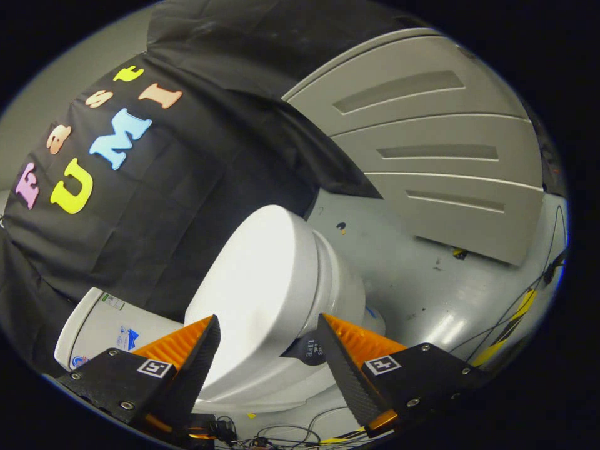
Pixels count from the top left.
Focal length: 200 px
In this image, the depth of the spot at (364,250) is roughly 74.1 centimeters.
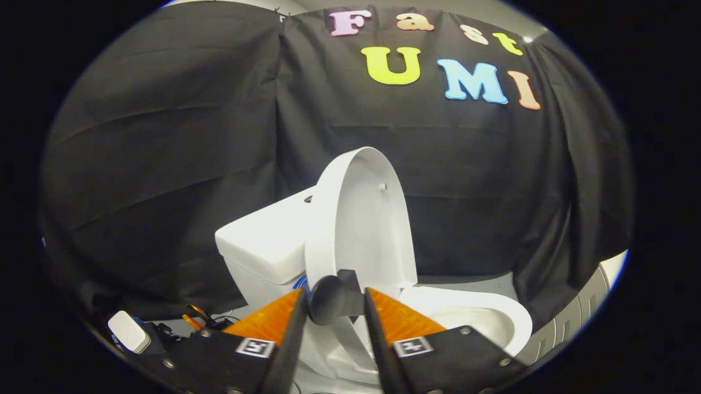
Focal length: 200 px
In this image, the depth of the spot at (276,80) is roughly 110.7 centimeters.
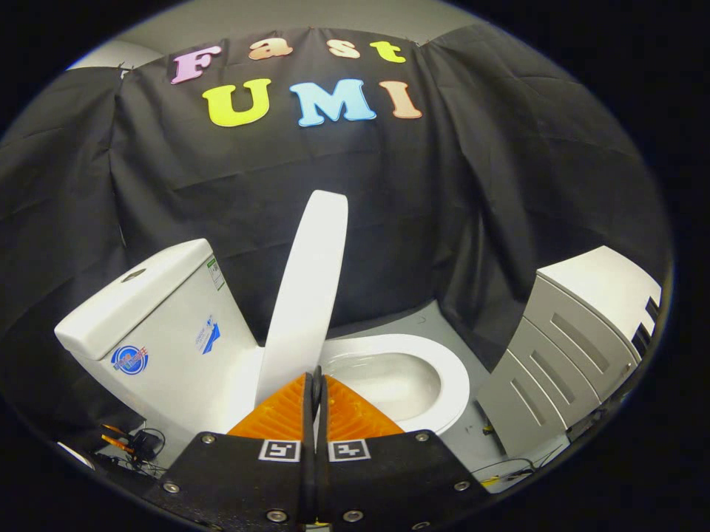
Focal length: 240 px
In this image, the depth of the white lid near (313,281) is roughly 14.2 centimeters.
